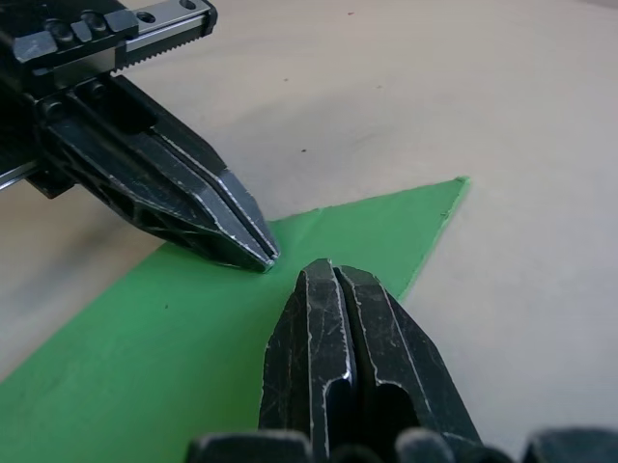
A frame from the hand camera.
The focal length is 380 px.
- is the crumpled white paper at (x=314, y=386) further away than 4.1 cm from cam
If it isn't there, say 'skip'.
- skip
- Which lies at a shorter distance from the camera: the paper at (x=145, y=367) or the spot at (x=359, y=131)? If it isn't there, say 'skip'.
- the paper at (x=145, y=367)
